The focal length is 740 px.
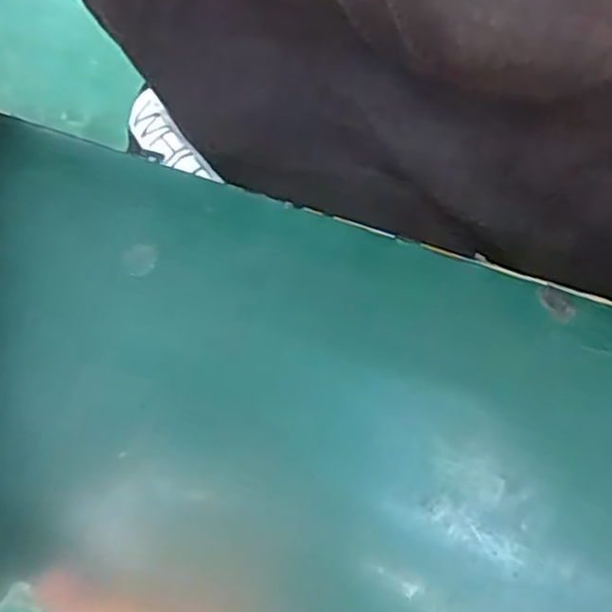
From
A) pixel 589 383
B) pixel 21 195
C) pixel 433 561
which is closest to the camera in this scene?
pixel 433 561

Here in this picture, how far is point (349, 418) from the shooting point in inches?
10.18

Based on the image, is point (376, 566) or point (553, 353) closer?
point (376, 566)

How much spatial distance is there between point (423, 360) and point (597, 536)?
81 mm

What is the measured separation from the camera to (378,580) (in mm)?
233

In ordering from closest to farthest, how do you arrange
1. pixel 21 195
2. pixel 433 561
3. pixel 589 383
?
pixel 433 561 → pixel 589 383 → pixel 21 195

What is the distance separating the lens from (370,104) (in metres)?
0.318

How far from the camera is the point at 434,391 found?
260 millimetres

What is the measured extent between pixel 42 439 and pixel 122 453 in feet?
0.096

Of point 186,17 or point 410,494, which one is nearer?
point 410,494

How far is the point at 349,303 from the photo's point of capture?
27.3cm

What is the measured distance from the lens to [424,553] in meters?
0.235

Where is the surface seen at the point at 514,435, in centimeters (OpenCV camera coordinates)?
(7.2, 4.5, 25.3)

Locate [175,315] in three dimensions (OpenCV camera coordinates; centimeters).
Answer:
(-4.8, 0.4, 27.2)

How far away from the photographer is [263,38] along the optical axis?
0.983 feet

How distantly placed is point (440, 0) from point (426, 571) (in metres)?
0.181

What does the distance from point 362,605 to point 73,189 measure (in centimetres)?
18.8

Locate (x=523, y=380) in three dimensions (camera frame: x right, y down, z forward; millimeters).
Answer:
(78, 27, 262)

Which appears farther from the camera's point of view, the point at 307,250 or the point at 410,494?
the point at 307,250

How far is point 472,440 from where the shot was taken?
25.3 cm

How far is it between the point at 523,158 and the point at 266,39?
115 mm

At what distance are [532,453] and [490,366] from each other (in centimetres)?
3.3

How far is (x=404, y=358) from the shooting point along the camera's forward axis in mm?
265
